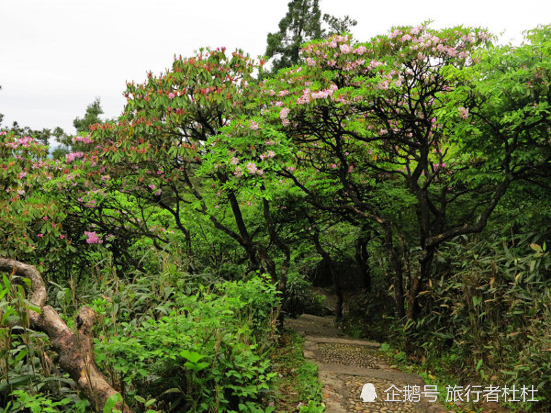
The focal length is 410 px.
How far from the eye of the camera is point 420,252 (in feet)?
21.3

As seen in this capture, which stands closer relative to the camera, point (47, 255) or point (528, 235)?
point (528, 235)

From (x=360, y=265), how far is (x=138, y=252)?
202 inches

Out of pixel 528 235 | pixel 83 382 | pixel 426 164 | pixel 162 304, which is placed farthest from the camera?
pixel 426 164

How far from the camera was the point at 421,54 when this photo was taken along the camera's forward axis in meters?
5.54

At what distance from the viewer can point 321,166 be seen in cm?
795

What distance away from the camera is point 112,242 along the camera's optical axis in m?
8.41

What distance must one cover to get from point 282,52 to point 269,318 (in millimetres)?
17623

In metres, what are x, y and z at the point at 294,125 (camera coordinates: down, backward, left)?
(-1.30, -6.59, -0.30)

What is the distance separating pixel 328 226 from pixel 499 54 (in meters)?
4.57

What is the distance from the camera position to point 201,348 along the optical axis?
2.98 meters

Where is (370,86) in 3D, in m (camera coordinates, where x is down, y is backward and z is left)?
(-1.69, -5.80, -1.34)

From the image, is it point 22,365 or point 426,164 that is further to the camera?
point 426,164

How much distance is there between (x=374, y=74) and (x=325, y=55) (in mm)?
786

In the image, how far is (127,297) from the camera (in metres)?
4.43

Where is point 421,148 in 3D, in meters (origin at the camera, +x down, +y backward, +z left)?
(-0.86, -6.11, -2.16)

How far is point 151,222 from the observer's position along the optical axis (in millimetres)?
9086

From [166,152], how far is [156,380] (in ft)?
14.4

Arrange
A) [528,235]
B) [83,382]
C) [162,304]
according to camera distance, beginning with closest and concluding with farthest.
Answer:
[83,382], [162,304], [528,235]

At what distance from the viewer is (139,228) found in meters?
7.87

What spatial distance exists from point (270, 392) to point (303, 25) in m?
19.9

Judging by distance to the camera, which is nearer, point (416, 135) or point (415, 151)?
point (416, 135)

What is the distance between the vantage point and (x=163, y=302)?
422 centimetres
